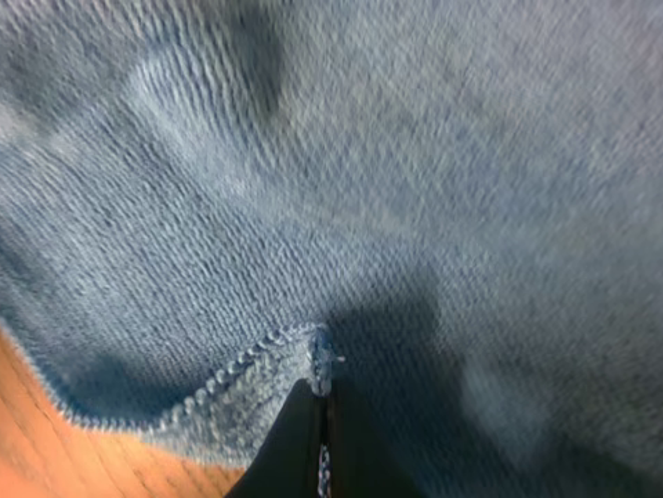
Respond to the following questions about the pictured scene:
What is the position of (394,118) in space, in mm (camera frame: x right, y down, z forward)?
(16, -32, 112)

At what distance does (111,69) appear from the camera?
0.127m

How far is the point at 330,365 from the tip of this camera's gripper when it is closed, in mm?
22

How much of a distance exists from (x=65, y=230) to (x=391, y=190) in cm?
9.8

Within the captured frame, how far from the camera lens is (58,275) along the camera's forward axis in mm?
134

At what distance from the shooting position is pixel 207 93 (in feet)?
0.387

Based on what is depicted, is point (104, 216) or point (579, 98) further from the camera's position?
point (104, 216)

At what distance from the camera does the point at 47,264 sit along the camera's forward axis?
13.5 centimetres

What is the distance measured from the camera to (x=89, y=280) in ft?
0.433

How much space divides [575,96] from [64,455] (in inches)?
7.10

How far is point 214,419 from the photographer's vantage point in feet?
0.407

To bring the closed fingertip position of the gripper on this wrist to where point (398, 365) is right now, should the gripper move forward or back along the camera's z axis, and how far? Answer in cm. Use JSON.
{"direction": "forward", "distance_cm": 2.3}

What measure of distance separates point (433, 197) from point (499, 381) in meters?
0.049

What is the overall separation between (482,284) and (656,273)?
0.124 ft

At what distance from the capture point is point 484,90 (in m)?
0.107

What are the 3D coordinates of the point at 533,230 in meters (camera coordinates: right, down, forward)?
(0.048, -0.004, 0.108)

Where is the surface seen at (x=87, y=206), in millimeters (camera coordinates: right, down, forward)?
(-72, -13, 130)

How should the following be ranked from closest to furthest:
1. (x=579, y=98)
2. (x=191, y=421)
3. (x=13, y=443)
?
(x=579, y=98) < (x=191, y=421) < (x=13, y=443)

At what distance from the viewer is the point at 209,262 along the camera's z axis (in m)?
0.123

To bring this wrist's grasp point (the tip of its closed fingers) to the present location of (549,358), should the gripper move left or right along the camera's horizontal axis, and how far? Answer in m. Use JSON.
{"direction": "right", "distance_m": 0.056}

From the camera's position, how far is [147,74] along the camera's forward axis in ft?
0.404

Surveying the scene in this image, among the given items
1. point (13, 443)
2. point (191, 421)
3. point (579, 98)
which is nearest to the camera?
point (579, 98)

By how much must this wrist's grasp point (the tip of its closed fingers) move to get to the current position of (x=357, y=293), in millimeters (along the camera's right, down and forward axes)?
(10, -23, 23)

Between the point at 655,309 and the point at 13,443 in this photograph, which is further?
the point at 13,443

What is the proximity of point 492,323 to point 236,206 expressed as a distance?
72mm

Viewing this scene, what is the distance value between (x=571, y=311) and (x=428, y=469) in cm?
5.4
